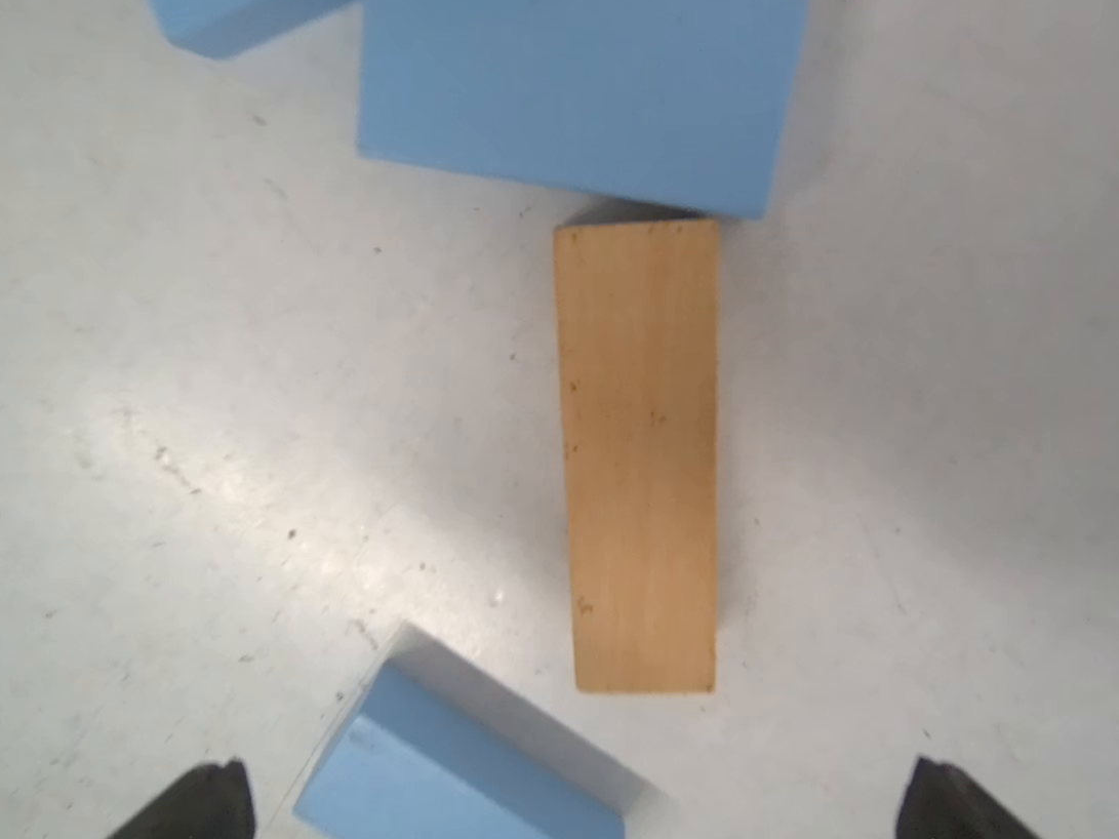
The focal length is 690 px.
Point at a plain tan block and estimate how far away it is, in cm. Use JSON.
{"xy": [636, 273], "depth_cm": 9.9}
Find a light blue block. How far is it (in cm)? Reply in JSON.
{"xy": [554, 68], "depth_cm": 9.4}
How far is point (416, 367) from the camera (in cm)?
12.1
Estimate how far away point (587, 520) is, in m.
0.110
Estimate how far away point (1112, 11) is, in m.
0.101
